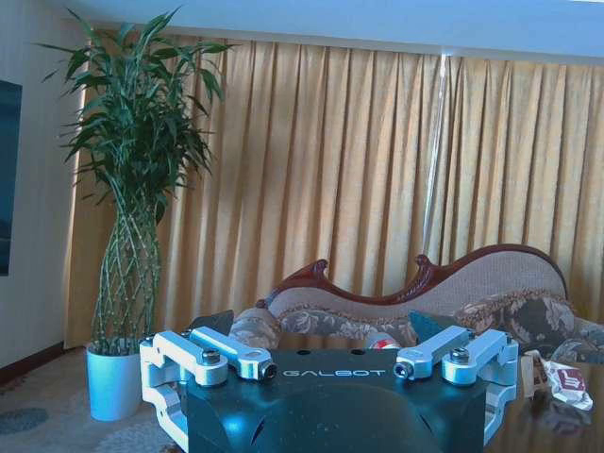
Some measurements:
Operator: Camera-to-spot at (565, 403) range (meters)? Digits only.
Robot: 0.64
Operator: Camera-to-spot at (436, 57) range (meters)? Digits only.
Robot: 2.58
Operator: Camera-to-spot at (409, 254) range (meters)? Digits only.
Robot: 2.58
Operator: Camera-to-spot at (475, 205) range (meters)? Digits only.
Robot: 2.63
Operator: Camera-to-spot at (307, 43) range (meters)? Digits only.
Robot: 2.61
